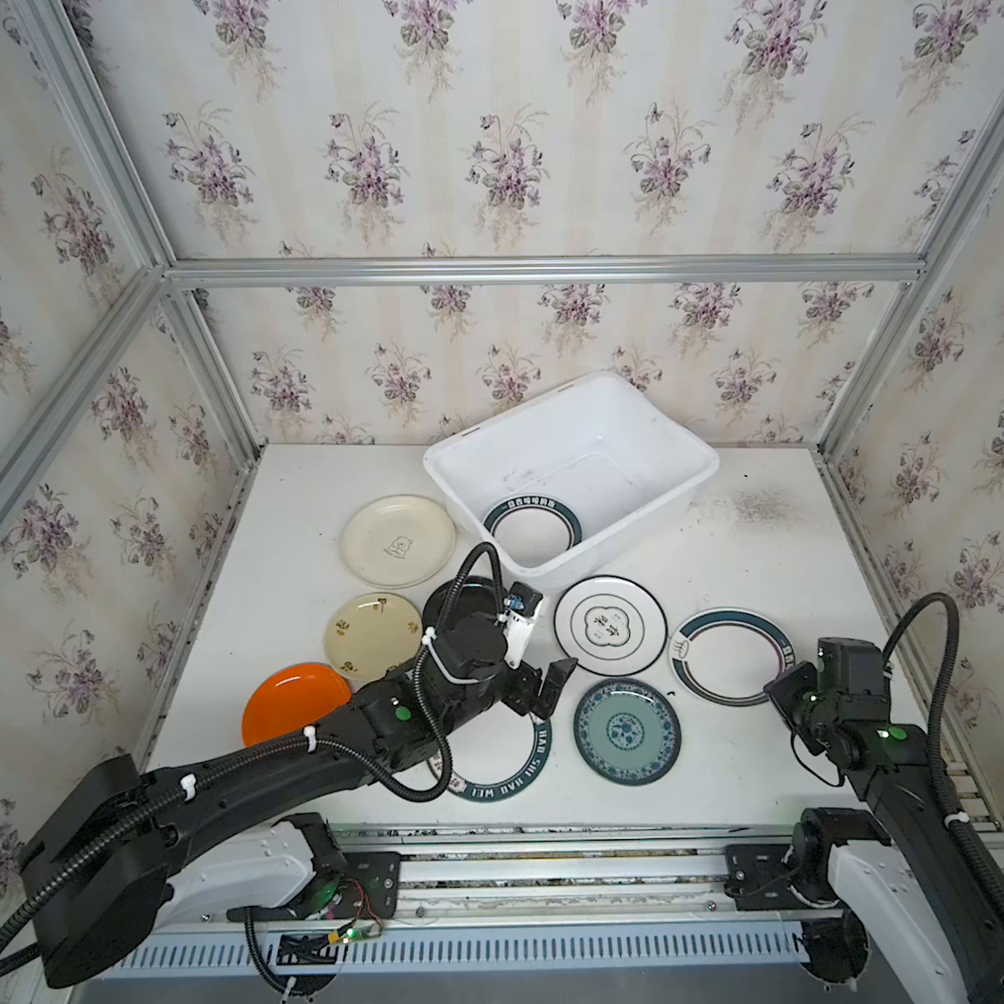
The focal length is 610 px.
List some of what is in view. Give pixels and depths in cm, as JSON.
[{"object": "cream bear plate", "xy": [394, 540], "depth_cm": 108.1}, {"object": "blue floral small plate", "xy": [627, 732], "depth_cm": 86.4}, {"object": "white plate with quatrefoil", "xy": [611, 625], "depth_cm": 97.3}, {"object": "beige plate with calligraphy", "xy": [364, 631], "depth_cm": 97.0}, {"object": "green Hao Wei plate", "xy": [502, 752], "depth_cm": 84.0}, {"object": "white plastic bin", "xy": [601, 446], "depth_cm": 123.5}]
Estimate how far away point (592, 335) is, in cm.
112.4
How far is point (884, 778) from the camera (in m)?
0.559
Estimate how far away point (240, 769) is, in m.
0.472
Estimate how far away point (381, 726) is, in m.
0.561
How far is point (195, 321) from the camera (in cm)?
102.2
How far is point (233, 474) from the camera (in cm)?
122.6
